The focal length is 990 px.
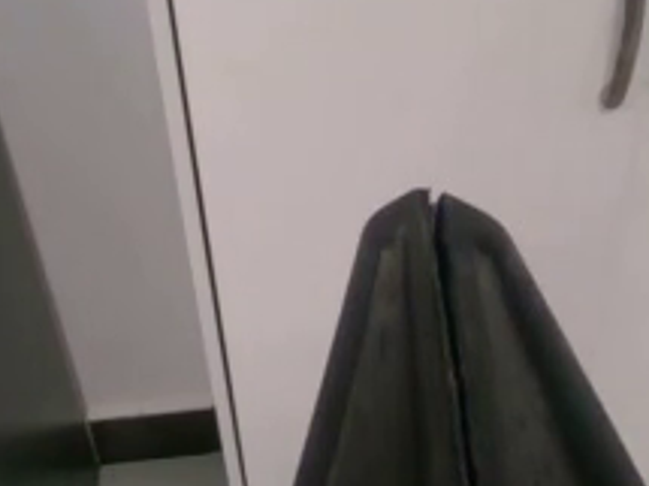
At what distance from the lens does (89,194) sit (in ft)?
2.701

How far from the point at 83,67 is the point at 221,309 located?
27.4 cm

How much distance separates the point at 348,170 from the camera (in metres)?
0.510

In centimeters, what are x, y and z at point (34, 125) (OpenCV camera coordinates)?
(-22.4, -9.1, 77.3)

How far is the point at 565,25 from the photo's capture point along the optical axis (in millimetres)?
467

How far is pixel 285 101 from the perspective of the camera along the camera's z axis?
479mm

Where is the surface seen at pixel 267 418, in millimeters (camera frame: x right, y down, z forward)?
(-36, 113, 633)

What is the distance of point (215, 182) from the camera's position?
508mm

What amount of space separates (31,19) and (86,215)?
18.3 centimetres

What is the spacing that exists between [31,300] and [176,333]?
0.165 metres

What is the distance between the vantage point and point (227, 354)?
587mm

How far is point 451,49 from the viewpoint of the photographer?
0.469m

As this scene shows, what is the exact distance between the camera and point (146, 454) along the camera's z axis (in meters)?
1.026

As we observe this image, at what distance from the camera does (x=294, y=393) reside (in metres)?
0.613

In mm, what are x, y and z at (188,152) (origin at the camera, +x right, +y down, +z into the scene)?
(-67, -44, 492)
